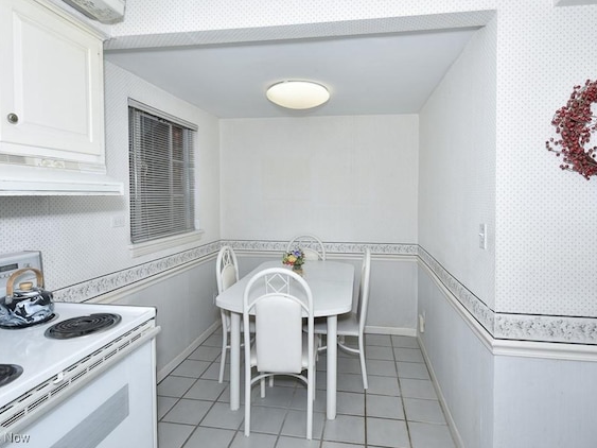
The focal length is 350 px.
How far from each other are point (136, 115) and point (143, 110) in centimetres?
7

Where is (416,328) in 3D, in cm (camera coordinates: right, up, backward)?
(121, -107, -356)

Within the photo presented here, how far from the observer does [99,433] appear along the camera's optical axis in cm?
128

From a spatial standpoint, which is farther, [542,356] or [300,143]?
[300,143]

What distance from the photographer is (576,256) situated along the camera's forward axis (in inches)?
55.2

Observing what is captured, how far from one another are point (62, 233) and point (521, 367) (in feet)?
7.59

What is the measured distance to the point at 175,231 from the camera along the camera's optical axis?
3157 millimetres

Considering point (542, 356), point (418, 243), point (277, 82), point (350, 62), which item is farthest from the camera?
point (418, 243)

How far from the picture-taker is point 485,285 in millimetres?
1582

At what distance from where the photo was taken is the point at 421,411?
229 centimetres

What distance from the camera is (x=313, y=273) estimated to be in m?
2.96

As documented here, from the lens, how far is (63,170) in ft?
4.86

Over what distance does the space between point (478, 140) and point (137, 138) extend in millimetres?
2307

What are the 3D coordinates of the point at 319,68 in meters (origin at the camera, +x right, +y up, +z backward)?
(0.14, 1.02, -2.31)

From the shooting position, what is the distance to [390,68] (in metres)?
2.29

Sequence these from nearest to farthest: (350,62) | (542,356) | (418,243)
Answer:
(542,356) → (350,62) → (418,243)

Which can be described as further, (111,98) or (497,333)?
(111,98)

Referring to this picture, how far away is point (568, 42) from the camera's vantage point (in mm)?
1383

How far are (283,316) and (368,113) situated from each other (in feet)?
7.68

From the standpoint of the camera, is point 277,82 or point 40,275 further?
point 277,82

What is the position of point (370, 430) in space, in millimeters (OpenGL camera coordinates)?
(438, -1245, -2110)

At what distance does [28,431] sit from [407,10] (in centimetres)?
200

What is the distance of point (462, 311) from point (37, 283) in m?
2.06
